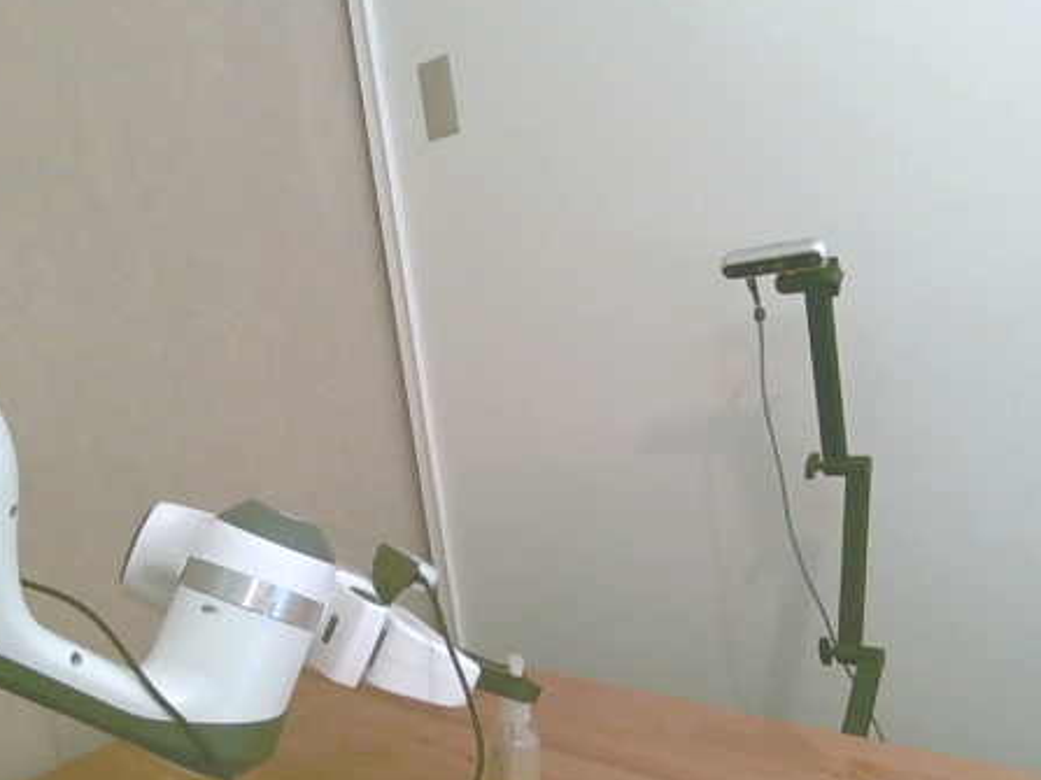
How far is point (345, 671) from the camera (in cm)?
65.4
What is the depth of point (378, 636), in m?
0.659
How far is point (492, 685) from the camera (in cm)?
76.9
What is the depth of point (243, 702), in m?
0.572
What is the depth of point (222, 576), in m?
0.578
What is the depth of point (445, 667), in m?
0.666
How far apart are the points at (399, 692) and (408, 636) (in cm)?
4.1
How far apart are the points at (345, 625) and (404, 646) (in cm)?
4.6
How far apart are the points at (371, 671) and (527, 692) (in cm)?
17.6
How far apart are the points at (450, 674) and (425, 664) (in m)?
0.021
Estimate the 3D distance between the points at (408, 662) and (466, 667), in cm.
4.4
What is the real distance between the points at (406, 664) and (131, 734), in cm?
19.4
